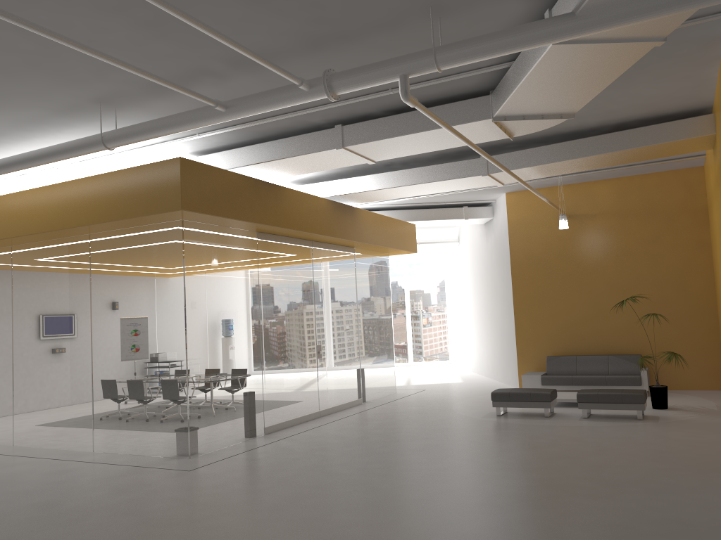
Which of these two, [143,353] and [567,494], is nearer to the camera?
[567,494]

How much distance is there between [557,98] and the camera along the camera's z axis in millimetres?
6918

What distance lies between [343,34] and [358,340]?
26.5 feet

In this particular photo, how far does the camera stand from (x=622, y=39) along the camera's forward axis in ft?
17.9

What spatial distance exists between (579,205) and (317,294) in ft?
20.4

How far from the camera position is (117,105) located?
297 inches

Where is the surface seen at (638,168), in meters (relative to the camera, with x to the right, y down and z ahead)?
(5.60, -2.04, 12.55)

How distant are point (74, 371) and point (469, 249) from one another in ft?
38.7

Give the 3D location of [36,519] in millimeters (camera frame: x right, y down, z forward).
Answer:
(-3129, 2421, 6039)

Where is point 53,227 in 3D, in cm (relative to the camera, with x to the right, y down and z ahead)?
(-450, -62, 914)

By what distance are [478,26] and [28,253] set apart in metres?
8.07

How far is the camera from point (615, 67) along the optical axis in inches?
240

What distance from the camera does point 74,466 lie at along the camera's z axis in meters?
8.36

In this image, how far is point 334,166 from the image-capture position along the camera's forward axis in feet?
31.3

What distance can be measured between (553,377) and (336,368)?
175 inches

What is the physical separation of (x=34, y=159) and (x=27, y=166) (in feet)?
0.70

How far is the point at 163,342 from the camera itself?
28.7 ft

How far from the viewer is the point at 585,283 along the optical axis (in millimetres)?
13551

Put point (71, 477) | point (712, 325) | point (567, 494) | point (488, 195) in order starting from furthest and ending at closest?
point (488, 195) → point (712, 325) → point (71, 477) → point (567, 494)

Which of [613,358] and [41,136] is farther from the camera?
[613,358]

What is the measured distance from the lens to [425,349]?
22138 mm

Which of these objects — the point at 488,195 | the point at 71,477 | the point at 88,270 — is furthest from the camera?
the point at 488,195

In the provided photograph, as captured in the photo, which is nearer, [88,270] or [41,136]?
[41,136]
